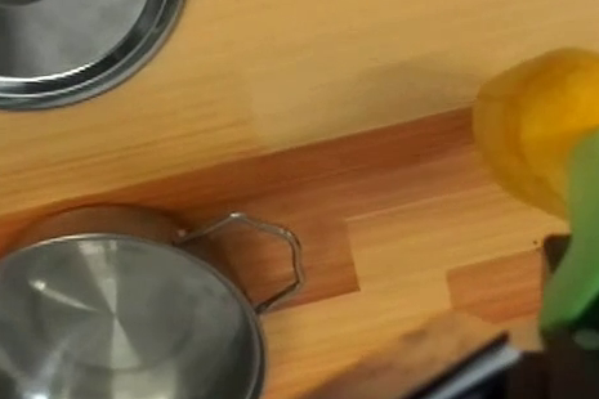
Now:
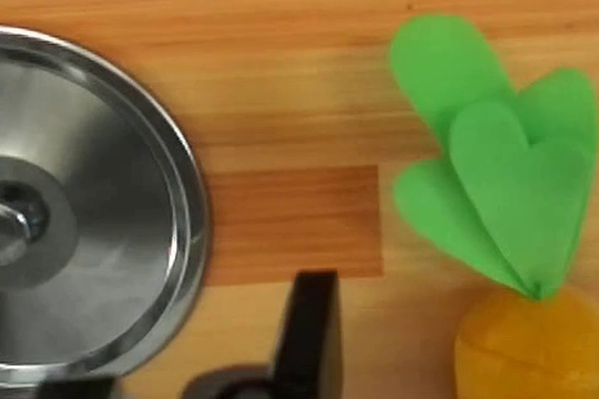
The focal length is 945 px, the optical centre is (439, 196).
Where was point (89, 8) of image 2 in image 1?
out of view
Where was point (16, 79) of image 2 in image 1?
out of view
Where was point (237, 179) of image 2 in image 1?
out of view
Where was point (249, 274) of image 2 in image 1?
out of view
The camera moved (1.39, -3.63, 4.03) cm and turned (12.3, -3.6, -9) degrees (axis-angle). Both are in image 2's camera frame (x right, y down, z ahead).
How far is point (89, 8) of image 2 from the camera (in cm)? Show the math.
In image 1: out of view, so can't triangulate
Depth: about 23.0 cm
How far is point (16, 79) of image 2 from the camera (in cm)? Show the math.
In image 1: out of view, so can't triangulate
Depth: about 23.1 cm
